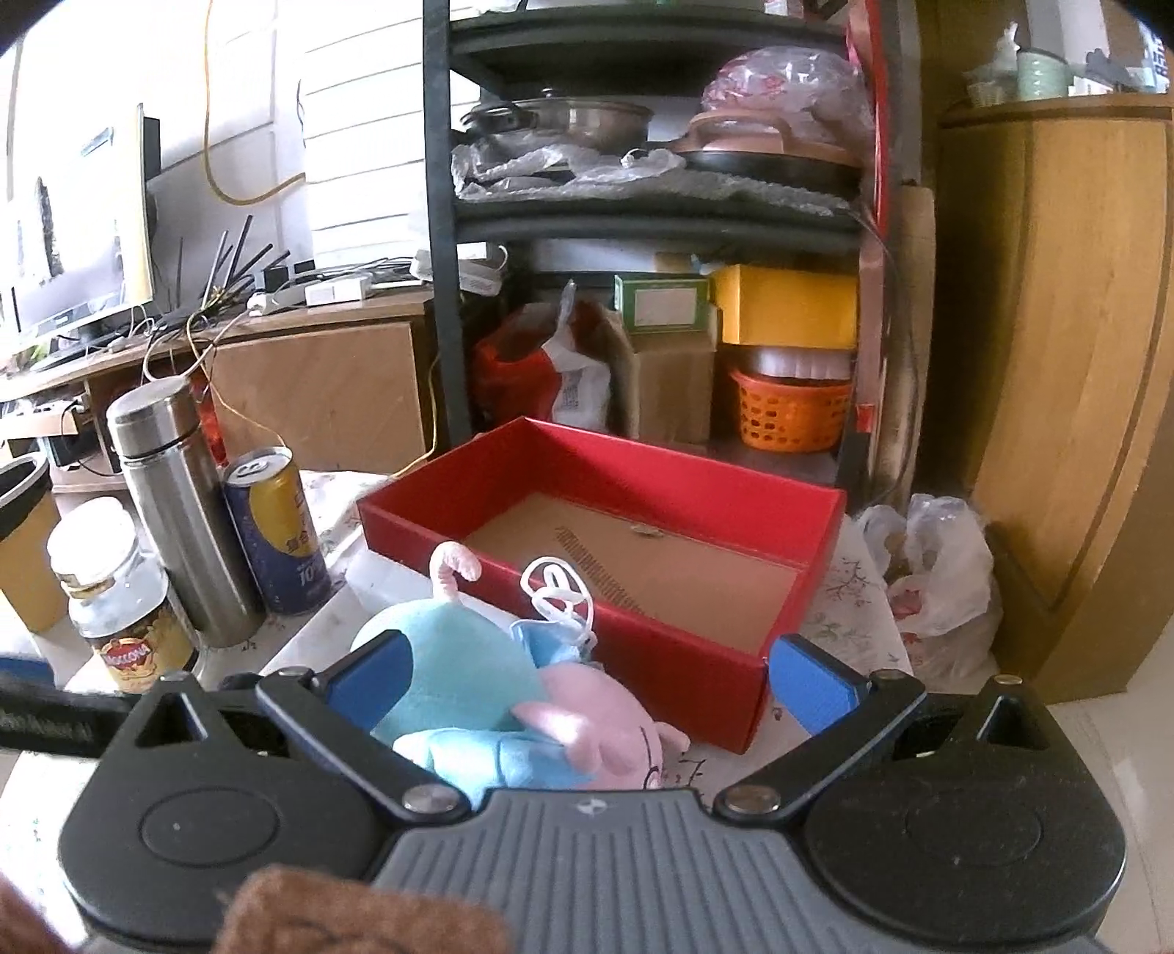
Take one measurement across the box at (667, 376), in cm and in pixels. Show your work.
Actual size ≈ 15.1 cm
Edges: (613, 381), (713, 373)
Size in pixels = √((713 - 613)² + (381 - 373)²) = 100 px
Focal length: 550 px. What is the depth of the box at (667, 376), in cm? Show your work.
Distance = focal length × actual size / size in pixels = 550 × 15.1 / 100 = 83.0 cm
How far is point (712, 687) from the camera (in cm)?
23.6
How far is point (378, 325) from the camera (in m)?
0.676
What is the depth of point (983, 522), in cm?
62.1
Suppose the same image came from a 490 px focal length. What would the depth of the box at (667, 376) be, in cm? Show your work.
Distance = focal length × actual size / size in pixels = 490 × 15.1 / 100 = 74.0 cm
